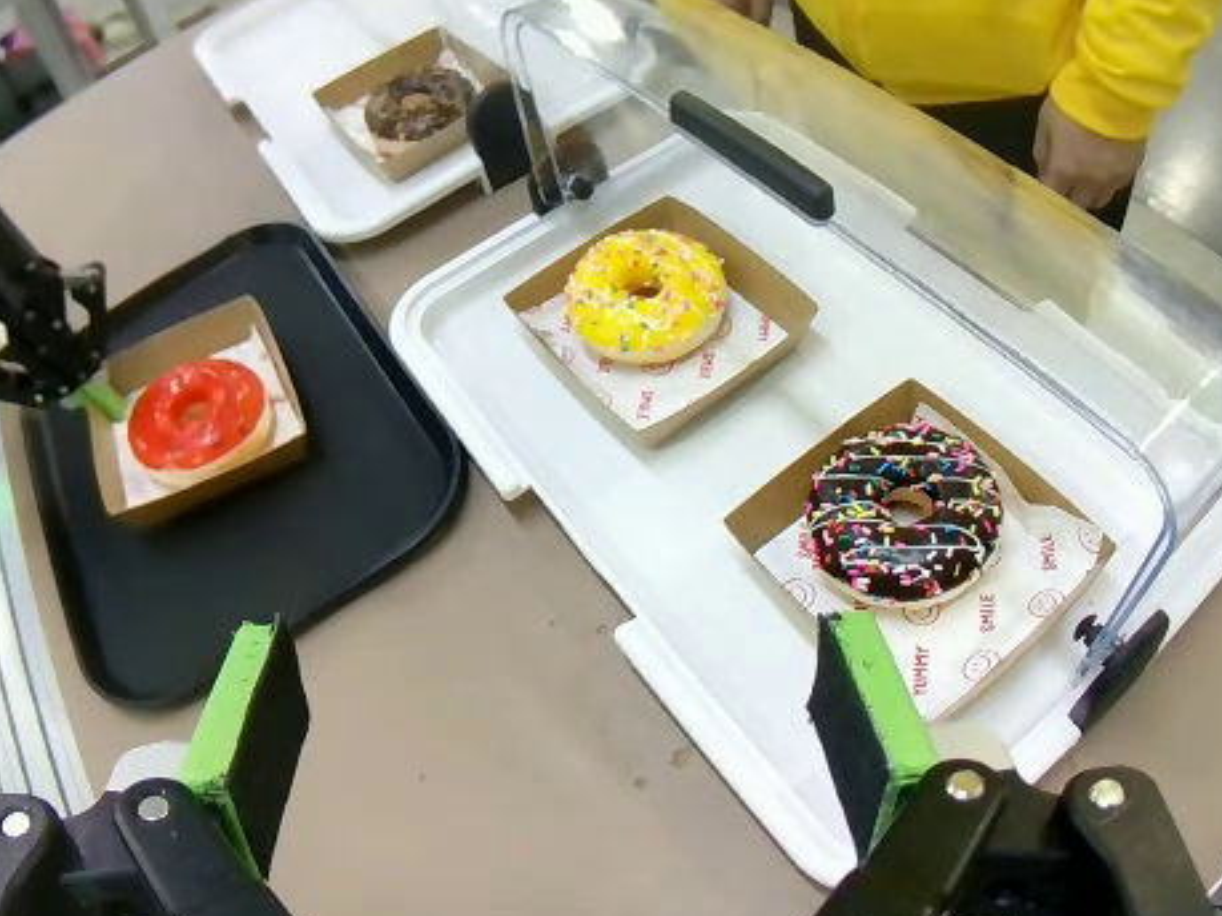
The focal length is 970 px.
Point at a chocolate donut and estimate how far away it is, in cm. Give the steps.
Pixel: (898, 565)
Opposite edges: (810, 542), (998, 493)
Span in the image = √((998 - 810)² + (542 - 493)²) = 194 px
Physical span ≈ 9.3 cm
Distance = focal length × physical span / span in the image = 970 × 9.3 / 194 = 46.5 cm
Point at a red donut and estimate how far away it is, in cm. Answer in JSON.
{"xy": [201, 419], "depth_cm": 63.0}
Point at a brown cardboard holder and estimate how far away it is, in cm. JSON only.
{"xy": [752, 275], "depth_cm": 59.0}
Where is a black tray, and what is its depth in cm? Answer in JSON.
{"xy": [153, 600], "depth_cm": 59.2}
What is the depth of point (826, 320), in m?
0.565
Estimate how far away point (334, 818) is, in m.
0.464
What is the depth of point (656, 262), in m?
0.594
